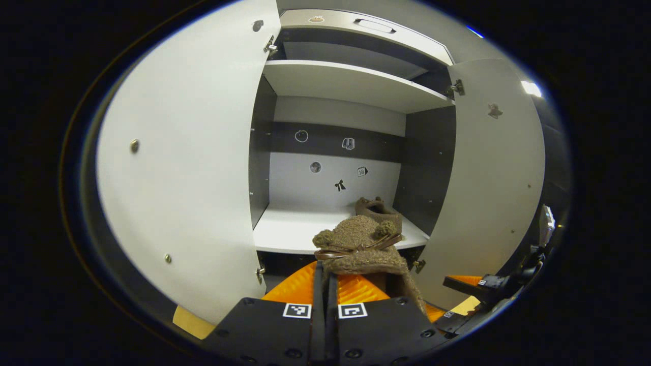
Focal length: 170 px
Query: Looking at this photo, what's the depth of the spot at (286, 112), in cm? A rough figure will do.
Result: 51 centimeters.
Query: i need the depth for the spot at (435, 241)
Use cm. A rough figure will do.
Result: 36 centimeters.
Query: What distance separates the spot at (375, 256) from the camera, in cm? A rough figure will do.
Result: 11 centimeters.
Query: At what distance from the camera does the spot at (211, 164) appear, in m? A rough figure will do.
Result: 0.16 meters.
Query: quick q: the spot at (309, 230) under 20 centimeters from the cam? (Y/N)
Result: N.
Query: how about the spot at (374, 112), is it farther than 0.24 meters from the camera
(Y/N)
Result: Y.
